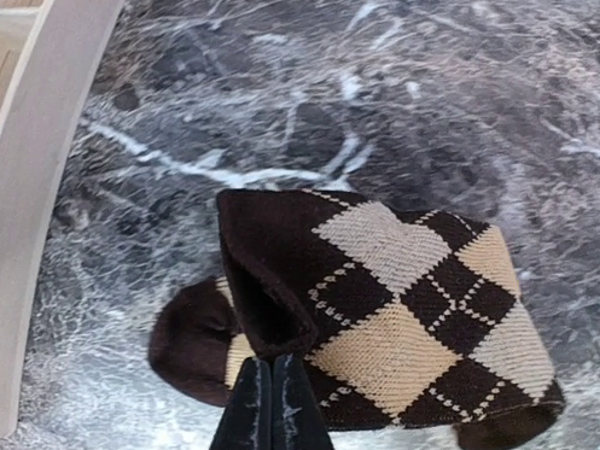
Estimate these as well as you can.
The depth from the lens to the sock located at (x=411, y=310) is 4.7 inches.
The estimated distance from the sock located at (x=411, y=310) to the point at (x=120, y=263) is 5.5 inches.
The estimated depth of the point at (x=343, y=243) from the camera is 4.9 inches.
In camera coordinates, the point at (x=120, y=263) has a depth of 7.5 inches.
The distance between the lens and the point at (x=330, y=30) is 7.5 inches.
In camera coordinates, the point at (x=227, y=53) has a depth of 7.6 inches.
